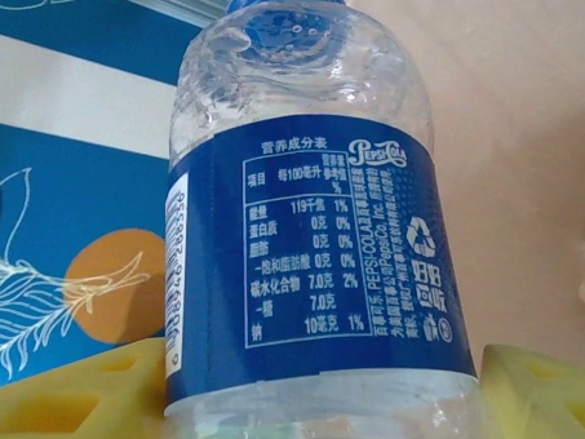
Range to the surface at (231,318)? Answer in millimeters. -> Somewhere near 71 mm.
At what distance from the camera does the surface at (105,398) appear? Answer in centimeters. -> Looks like 7.3 cm.
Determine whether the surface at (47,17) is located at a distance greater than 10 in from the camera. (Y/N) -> Y
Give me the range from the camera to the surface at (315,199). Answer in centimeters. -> About 7.5 cm.
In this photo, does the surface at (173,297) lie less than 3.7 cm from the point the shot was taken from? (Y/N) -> N
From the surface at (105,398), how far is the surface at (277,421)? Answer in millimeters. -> Close to 25 mm.
